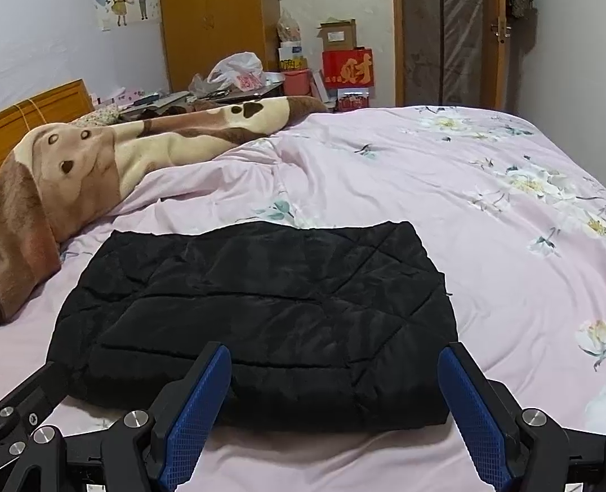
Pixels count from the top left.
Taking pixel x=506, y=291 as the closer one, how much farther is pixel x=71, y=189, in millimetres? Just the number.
263
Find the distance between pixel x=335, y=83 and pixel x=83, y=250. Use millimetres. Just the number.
2409
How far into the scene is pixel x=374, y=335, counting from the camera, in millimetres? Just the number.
314
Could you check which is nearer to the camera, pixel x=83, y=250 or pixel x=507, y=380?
pixel x=507, y=380
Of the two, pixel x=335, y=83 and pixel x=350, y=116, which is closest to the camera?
pixel x=350, y=116
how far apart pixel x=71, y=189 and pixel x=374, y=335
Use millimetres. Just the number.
782
